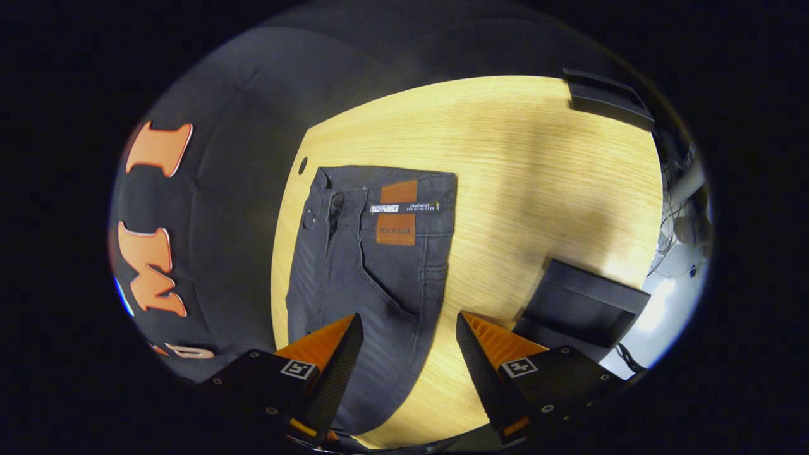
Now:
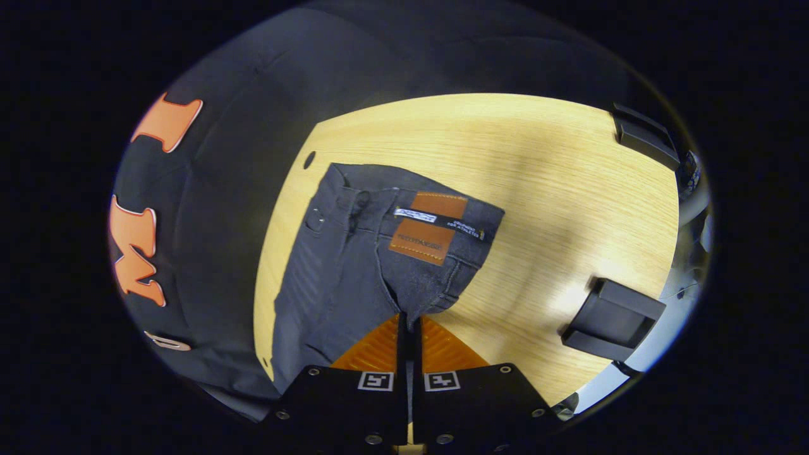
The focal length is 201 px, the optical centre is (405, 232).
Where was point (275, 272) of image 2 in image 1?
[283, 272]
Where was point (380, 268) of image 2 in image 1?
[360, 257]
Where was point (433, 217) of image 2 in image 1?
[397, 206]
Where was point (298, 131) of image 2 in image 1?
[289, 140]
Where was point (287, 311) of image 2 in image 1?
[296, 306]
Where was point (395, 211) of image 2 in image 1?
[371, 208]
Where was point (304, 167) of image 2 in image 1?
[299, 172]
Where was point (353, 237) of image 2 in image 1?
[335, 234]
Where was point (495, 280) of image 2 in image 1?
[450, 261]
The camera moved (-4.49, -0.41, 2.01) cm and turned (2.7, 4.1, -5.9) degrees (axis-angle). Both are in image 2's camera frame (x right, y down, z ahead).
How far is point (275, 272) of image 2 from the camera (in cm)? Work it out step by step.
In image 1: (283, 272)
Lens distortion: too large to triangulate
Depth by eye: about 39.3 cm
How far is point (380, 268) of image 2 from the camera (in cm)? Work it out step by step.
In image 1: (360, 257)
Lens distortion: small
Corrected for the turn = (360, 257) rotated by (-2.7, -4.1, 5.9) degrees = (341, 262)
Parallax in x = 341 - 380 = -39 px
Pixels from centre = 341 - 405 = -64 px
Depth = (focal length * move right - pixels from centre * move ahead) / parallax = (201 * (-4.49) - (-64) * 2.01) / (-39) = (-902.49 - (-128.64)) / (-39) = -773.85 / (-39) = 19.8 cm
